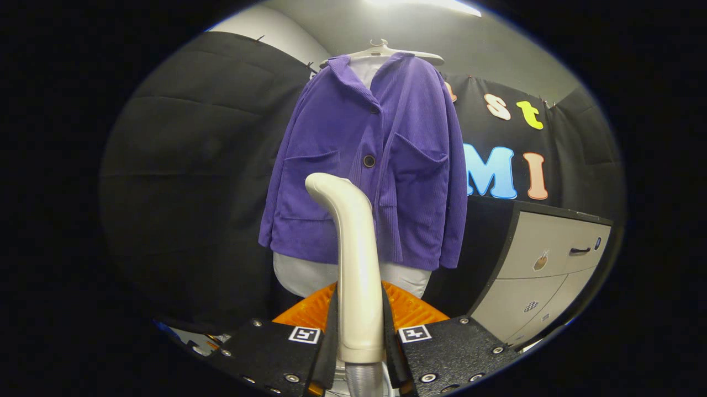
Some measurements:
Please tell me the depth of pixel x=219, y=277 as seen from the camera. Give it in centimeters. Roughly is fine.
61 cm
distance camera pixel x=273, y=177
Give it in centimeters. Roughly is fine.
36 cm
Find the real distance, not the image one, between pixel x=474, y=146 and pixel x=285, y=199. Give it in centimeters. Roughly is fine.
87 cm
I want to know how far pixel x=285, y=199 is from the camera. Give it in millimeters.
339 mm
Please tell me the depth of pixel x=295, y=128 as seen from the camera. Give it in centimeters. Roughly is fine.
35 cm
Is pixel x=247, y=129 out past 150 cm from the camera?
no
